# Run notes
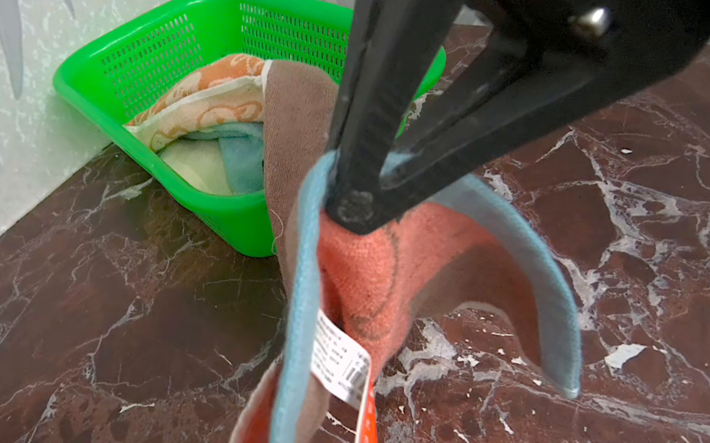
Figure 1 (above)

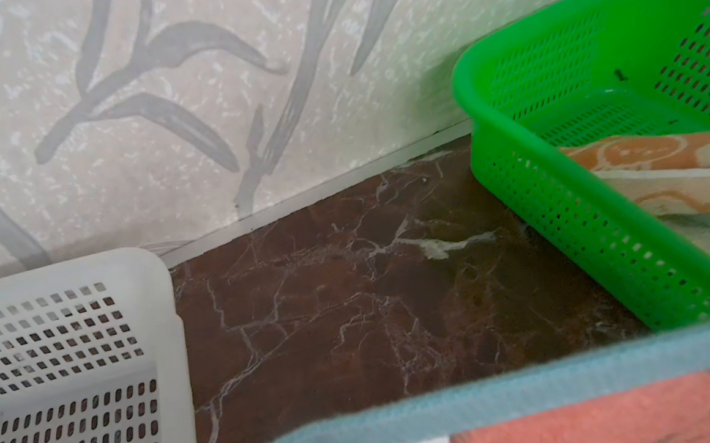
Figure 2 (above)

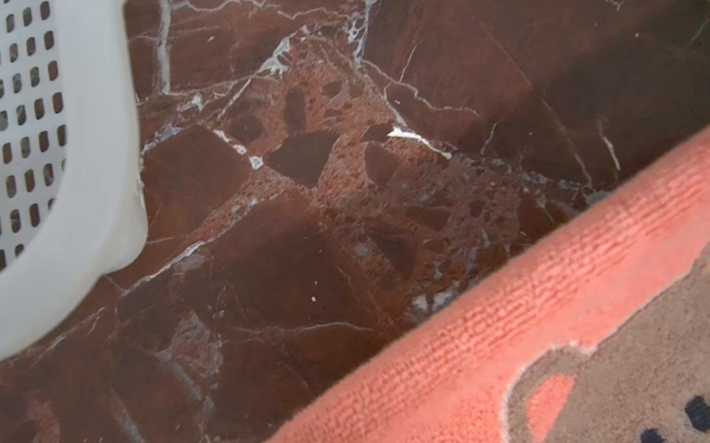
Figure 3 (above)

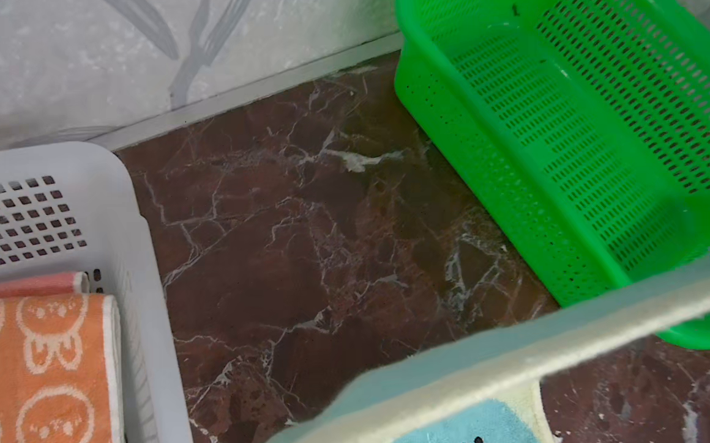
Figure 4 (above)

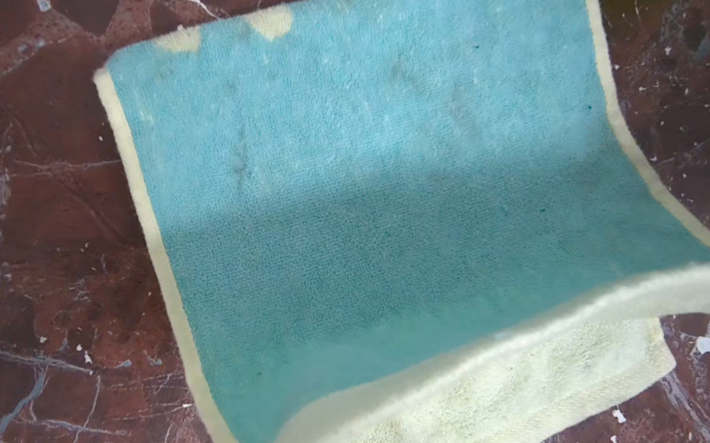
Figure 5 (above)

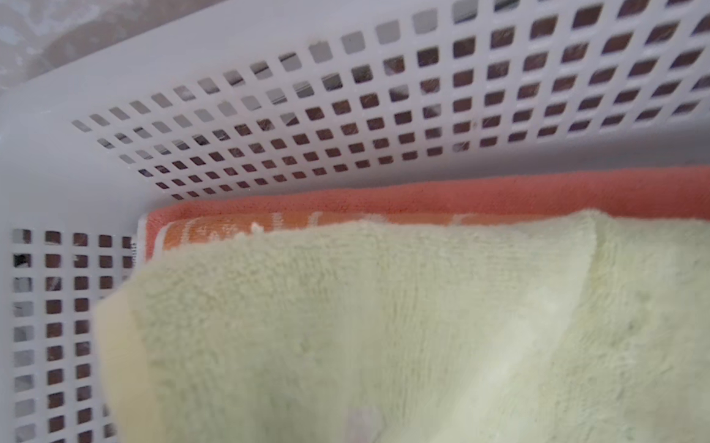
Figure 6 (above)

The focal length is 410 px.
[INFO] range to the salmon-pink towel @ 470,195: 19.1cm
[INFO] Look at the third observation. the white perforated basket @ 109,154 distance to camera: 7.0cm
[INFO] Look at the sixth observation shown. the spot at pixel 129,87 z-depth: 13.9cm
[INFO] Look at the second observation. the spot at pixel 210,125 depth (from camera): 35.1cm
